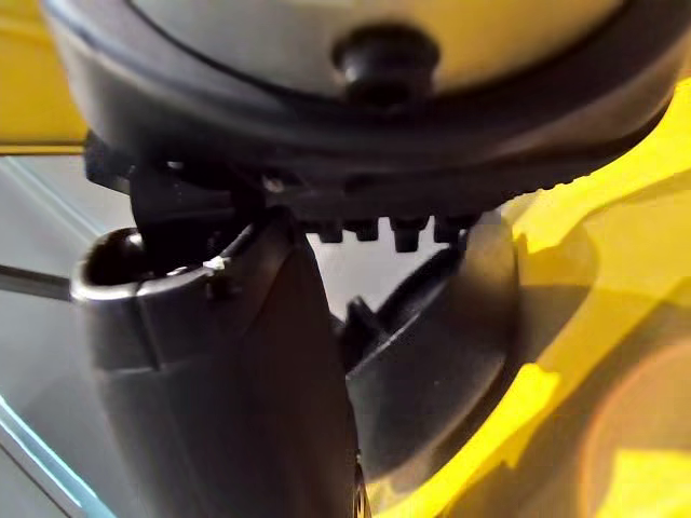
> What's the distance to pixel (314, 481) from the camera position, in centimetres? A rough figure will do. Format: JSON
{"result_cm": 7}
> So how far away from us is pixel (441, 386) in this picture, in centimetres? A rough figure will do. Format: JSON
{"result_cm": 13}
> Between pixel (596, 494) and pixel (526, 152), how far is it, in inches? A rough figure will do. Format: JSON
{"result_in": 5}
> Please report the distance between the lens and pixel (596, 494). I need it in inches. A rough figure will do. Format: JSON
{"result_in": 5}
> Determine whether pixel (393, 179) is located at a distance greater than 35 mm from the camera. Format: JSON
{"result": true}
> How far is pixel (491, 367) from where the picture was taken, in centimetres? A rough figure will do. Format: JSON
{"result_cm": 14}
